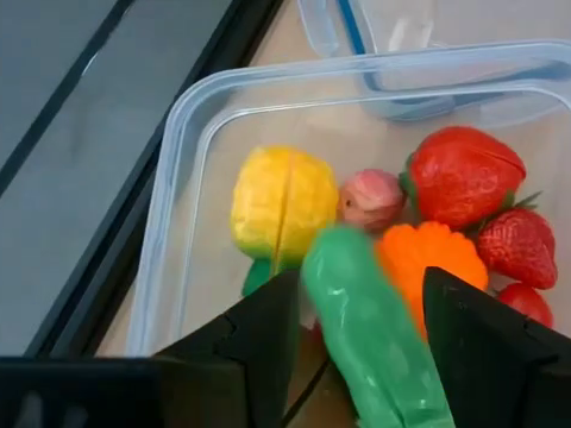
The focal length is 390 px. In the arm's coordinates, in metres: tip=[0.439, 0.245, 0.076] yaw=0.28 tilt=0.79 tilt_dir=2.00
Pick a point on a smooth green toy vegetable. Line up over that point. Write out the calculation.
Smooth green toy vegetable: at (380, 352)
Going straight down, the gripper lands at: (370, 302)
Error right in the image ≈ 0.002 m
Error up in the image ≈ -0.016 m
Image right, in the arm's axes = (cos(yaw), sin(yaw)) = (cos(0.28), sin(0.28)) = (0.961, 0.276)
Image up, in the arm's axes = (-sin(yaw), cos(yaw)) = (-0.276, 0.961)
Move = error right · image right + error up · image up = 0.002 · (0.961, 0.276) + (-0.016) · (-0.276, 0.961) = (0.006, -0.015) m
Goal = tip + move = (0.439, 0.245) + (0.006, -0.015) = (0.445, 0.230) m
Length of the move = √(0.006² + (-0.015)²) = 0.016 m
Lined up already (within 0.02 m)? 0.016 < 0.02, so yes
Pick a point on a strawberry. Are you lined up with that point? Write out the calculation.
Strawberry: at (514, 241)
Going straight down, the gripper lands at: (370, 302)
Error right in the image ≈ 0.057 m
Error up in the image ≈ 0.026 m
Image right, in the arm's axes = (cos(yaw), sin(yaw)) = (cos(0.28), sin(0.28)) = (0.961, 0.276)
Image up, in the arm's axes = (-sin(yaw), cos(yaw)) = (-0.276, 0.961)
Move = error right · image right + error up · image up = 0.057 · (0.961, 0.276) + 0.026 · (-0.276, 0.961) = (0.048, 0.041) m
Goal = tip + move = (0.439, 0.245) + (0.048, 0.041) = (0.487, 0.286) m
Length of the move = √(0.048² + 0.041²) = 0.063 m
Lined up (within 0.02 m)? 0.063 ≥ 0.02, so no
